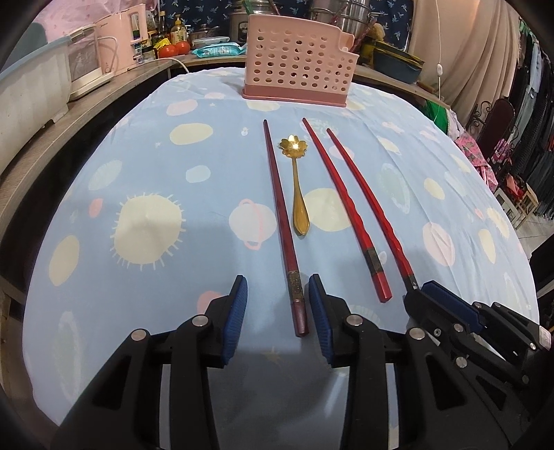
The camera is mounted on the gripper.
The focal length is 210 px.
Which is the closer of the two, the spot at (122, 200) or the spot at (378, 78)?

spot at (122, 200)

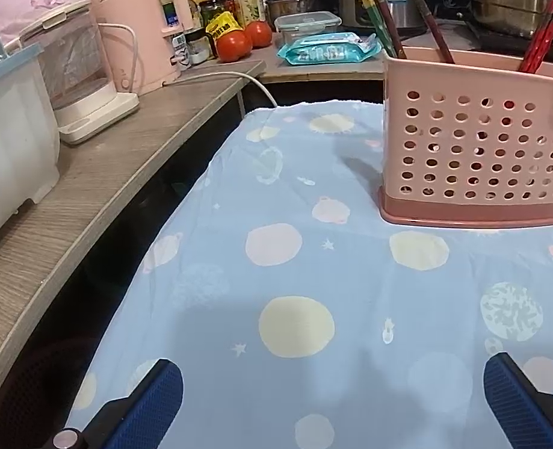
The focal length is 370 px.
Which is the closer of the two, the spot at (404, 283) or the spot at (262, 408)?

spot at (262, 408)

